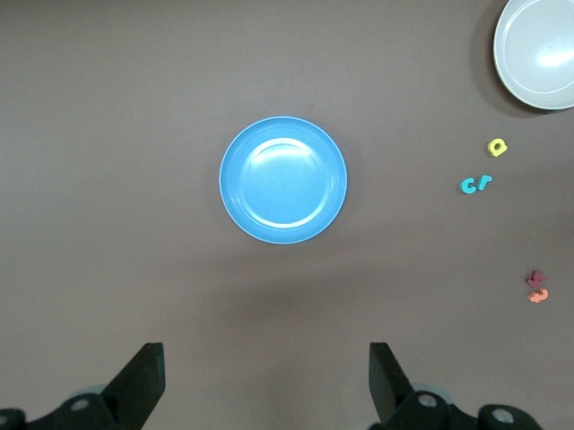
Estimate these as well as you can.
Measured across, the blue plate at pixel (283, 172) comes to 19.7cm.
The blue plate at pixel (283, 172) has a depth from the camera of 55.6cm.
